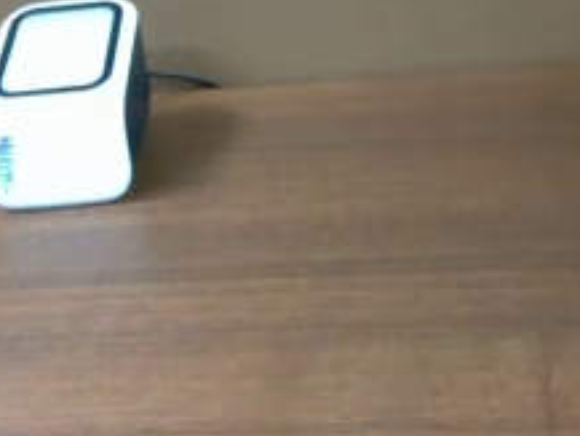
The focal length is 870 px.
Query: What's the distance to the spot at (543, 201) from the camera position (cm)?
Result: 45.9 centimeters.
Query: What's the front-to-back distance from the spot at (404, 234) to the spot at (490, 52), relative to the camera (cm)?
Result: 15.7 centimeters.
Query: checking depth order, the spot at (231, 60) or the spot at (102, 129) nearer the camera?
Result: The spot at (102, 129).
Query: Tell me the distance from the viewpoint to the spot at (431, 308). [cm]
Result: 39.7 centimeters.
